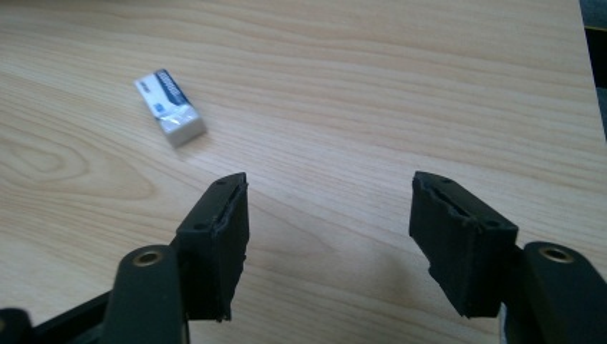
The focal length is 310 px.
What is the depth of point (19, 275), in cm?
11.8
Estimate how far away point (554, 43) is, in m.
0.178
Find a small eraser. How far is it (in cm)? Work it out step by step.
Pixel: (178, 118)
Opposite edges: (153, 115), (185, 96)
Apparent size = √((185 - 153)² + (115 - 96)²) = 37 px
Real size ≈ 1.7 cm
Depth = focal length × real size / apparent size = 310 × 1.7 / 37 = 14.2 cm
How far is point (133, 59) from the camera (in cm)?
18.5
